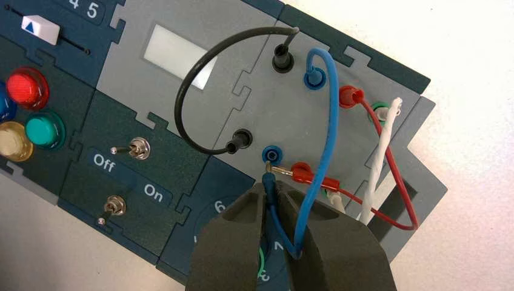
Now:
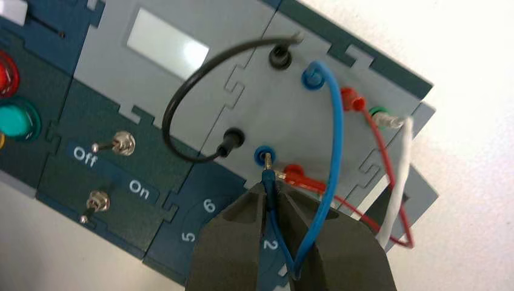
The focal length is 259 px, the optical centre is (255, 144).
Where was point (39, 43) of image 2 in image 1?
[67, 61]
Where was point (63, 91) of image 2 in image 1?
[86, 102]
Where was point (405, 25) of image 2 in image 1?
[403, 31]
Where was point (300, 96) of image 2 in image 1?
[303, 96]
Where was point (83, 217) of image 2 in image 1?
[101, 219]
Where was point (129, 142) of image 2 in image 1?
[144, 147]
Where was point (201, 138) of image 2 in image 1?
[212, 139]
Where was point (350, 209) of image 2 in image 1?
[359, 204]
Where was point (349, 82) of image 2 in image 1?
[349, 81]
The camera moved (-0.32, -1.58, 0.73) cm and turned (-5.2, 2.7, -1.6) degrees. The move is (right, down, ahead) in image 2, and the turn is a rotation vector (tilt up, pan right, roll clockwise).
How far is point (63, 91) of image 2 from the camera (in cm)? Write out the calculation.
In image 1: (86, 102)
Lens distortion: small
Without the rotation = (86, 102) rotated by (5.2, -2.7, 1.6) degrees = (66, 70)
Shift in y = 70 - 91 = -21 px
Pixels from centre = 70 - 144 = -74 px
Depth = (focal length × move down - pixels from centre × move ahead) / shift = (259 × (-1.58) - (-74) × 0.73) / (-21) = (-409.22 - (-54.02)) / (-21) = -355.2 / (-21) = 16.9 cm
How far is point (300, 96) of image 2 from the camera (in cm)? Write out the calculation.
In image 1: (303, 96)
Lens distortion: small
Without the rotation = (303, 96) rotated by (5.2, -2.7, 1.6) degrees = (293, 73)
Shift in y = 73 - 96 = -23 px
Pixels from centre = 73 - 144 = -71 px
Depth = (focal length × move down - pixels from centre × move ahead) / shift = (259 × (-1.58) - (-71) × 0.73) / (-23) = (-409.22 - (-51.83)) / (-23) = -357.39 / (-23) = 15.5 cm
